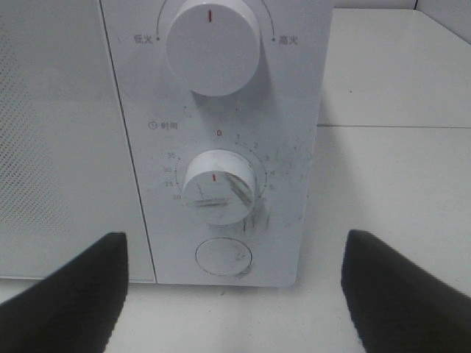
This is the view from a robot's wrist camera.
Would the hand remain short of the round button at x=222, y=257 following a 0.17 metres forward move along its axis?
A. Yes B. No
B
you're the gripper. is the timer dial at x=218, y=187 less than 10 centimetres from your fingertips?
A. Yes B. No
A
